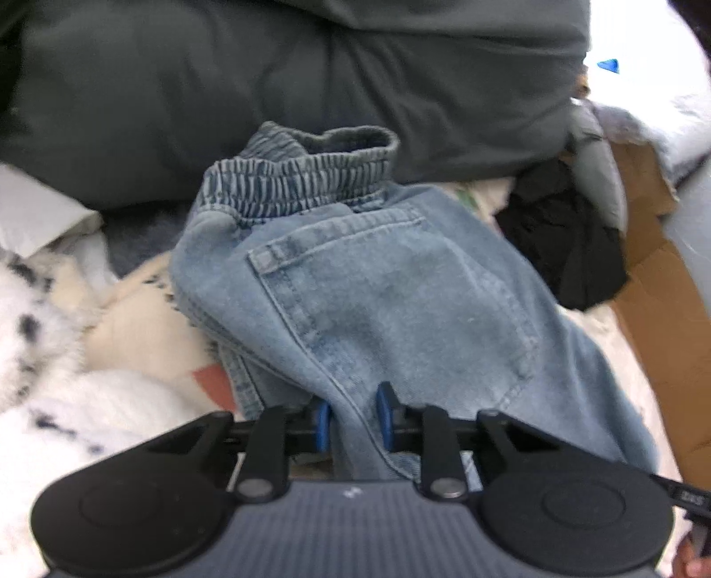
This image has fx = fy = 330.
Which is further off, the dark grey duvet at pixel x=311, y=80 or the point at x=633, y=325?

the point at x=633, y=325

Check which of the point at x=267, y=483 and the point at x=592, y=197 is farther from the camera.

the point at x=592, y=197

Tell me how far into the scene the point at x=611, y=223 sits, measured from the camera.

41.6cm

Can you tell me whether the point at x=286, y=432 or the point at x=449, y=116 is closer to the camera?

the point at x=286, y=432

What depth would a depth sensor at the camera report for the point at x=272, y=477?

6.2cm

